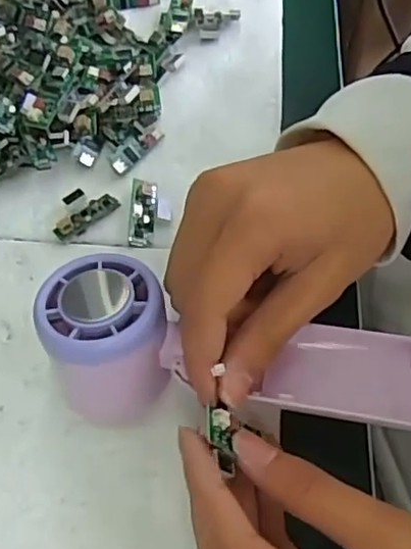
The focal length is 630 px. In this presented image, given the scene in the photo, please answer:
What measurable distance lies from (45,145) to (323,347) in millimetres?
185

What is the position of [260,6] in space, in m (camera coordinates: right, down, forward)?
(0.036, -0.177, 0.415)

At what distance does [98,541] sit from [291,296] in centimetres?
13.9

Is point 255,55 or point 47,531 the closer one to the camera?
point 47,531

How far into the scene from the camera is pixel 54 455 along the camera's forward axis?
0.292 metres

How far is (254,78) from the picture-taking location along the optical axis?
1.293 ft

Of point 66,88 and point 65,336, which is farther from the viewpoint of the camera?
point 66,88

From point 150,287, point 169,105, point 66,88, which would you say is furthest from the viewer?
point 169,105

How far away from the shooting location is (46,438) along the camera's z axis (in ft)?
0.969

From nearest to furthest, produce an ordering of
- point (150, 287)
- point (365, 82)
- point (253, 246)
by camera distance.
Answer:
point (253, 246) → point (150, 287) → point (365, 82)

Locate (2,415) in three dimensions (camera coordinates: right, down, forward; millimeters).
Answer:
(-100, 69, 300)

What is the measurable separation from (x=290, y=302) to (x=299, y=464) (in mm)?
62

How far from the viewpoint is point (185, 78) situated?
1.288ft

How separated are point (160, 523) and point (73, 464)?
1.88 inches

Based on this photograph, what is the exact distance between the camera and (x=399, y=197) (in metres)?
0.278

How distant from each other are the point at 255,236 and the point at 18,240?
6.50 inches

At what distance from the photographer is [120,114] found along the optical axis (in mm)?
357

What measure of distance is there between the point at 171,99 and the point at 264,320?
18.8 cm

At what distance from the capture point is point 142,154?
1.194 feet

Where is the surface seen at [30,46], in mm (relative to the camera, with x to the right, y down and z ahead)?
(-105, -136, 362)

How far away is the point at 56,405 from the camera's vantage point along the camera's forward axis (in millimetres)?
303

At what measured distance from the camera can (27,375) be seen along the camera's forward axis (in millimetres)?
310

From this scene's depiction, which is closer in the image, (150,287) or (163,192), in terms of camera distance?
(150,287)
